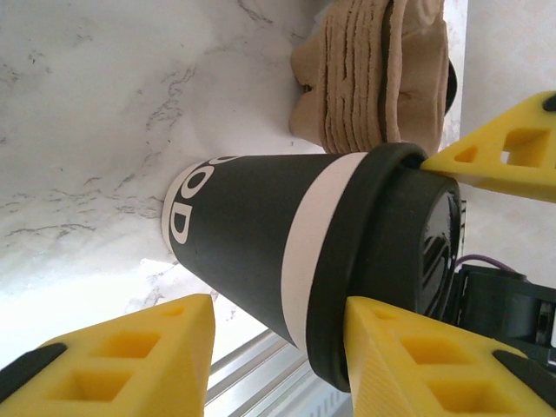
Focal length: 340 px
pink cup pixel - no pink cup in this image
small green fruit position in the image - no small green fruit visible
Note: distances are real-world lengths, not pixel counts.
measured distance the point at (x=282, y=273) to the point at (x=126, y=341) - 4.6 cm
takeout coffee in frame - yes
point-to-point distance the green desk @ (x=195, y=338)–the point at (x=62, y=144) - not in the image
